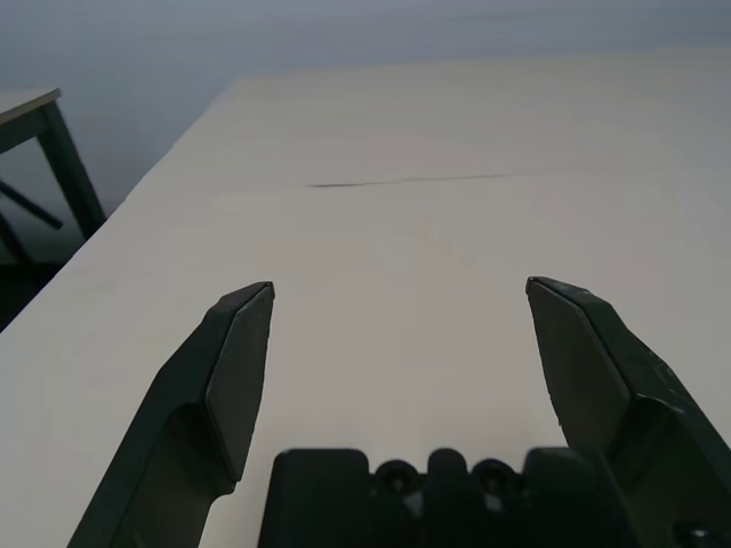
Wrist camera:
<question>what's the real distance the spot at (254, 513) to the spot at (149, 270)
Give it in cm. Answer in JSON.</question>
<answer>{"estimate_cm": 20.0}</answer>
<question>Range to the spot at (149, 270), in cm? Answer in JSON.</question>
<answer>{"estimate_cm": 31.3}</answer>
<question>Is the spot at (548, 185) more remote from the camera than the spot at (369, 125)? Answer in JSON.</question>
<answer>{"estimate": false}</answer>
<question>Measure the spot at (677, 492) to the spot at (669, 468), straight line. Give it in cm. Answer in JSON.</question>
<answer>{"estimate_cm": 0.4}</answer>
<question>Give me the depth of the spot at (254, 513). Give it in cm. Answer in JSON.</question>
<answer>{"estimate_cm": 17.4}</answer>
<question>What's the depth of the spot at (677, 492) in this frame, in cm? Answer in JSON.</question>
<answer>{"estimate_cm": 6.9}</answer>
<question>How far apart, point to point, are the spot at (643, 128) and the spot at (548, 185), in cm? Answer in JSON.</question>
<answer>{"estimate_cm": 18.4}</answer>
<question>Depth estimate for the spot at (643, 128), please. Give it in cm. Answer in JSON.</question>
<answer>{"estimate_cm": 47.5}</answer>
